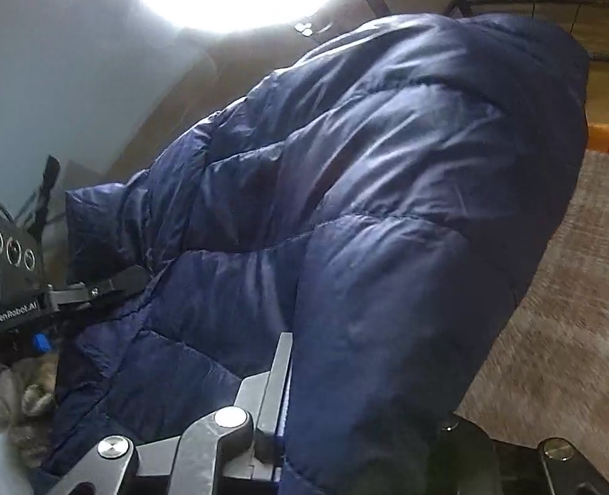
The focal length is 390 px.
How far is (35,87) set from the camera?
1.65 m

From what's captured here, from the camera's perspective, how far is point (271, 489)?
0.208ft

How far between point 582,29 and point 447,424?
0.91 metres

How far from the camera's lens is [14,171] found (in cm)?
174.7

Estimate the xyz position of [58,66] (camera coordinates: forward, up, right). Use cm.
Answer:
(170.1, 101.6, -142.9)

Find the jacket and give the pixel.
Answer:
(377, 197)

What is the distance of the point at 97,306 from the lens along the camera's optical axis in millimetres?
239

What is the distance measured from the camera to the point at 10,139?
1651 mm

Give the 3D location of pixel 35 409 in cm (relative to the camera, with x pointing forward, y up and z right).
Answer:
(20.7, -11.5, -19.3)

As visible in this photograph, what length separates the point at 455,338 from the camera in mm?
77

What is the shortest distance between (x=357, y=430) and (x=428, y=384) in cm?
1.7

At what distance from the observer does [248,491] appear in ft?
0.21

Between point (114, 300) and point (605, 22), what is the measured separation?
38.62 inches

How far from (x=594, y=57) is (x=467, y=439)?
82.0 centimetres

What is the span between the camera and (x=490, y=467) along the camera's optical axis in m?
0.06
